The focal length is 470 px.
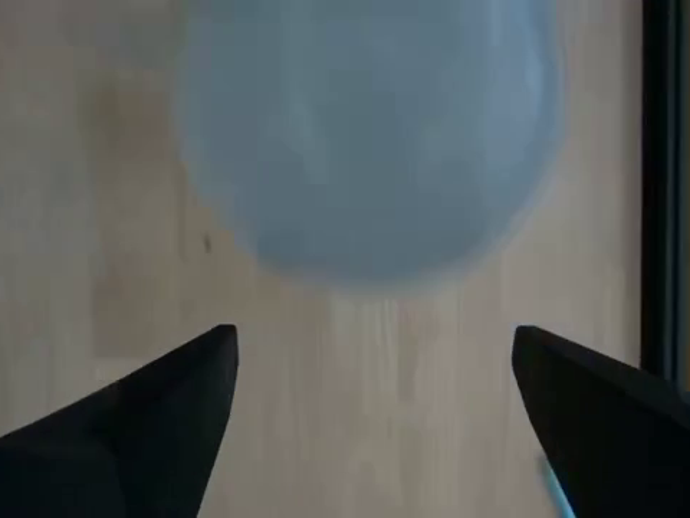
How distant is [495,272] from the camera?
322 millimetres

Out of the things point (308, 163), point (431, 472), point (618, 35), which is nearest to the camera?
point (308, 163)

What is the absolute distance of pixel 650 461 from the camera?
67 millimetres

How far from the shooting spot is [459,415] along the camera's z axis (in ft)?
1.03

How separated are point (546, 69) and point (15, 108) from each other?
0.33 metres

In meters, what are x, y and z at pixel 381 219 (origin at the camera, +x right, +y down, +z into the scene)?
(0.022, -0.024, 0.290)

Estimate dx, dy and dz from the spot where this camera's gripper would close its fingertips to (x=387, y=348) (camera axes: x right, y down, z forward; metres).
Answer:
(0.019, 0.037, 0.184)

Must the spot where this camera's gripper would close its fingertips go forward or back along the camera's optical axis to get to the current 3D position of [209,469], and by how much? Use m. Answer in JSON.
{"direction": "back", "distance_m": 0.020}

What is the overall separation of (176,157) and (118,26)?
0.233 ft

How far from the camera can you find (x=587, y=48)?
348 millimetres

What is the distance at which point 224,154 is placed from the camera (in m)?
0.26

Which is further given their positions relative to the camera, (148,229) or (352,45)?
(352,45)

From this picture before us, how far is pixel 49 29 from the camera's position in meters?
0.22

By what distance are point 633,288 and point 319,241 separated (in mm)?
260

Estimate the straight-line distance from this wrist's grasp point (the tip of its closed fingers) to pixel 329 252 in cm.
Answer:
17.1

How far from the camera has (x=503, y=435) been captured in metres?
0.33

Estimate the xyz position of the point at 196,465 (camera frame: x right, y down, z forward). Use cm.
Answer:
(-2.7, 3.7, 8.2)

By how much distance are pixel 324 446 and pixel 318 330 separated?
2.78 inches

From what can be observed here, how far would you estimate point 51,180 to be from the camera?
0.737 feet

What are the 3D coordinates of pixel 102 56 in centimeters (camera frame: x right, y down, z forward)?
(-12.3, -10.2, 23.2)

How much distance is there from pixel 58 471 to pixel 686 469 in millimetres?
76

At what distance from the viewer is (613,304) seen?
1.192ft

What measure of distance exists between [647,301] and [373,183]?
0.25 m

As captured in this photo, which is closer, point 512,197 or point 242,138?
point 242,138

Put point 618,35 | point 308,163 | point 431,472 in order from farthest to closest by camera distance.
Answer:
point 618,35 → point 431,472 → point 308,163

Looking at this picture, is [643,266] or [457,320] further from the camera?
[643,266]

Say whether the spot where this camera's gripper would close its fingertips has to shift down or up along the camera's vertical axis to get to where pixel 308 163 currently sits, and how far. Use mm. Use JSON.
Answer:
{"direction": "up", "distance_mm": 75}
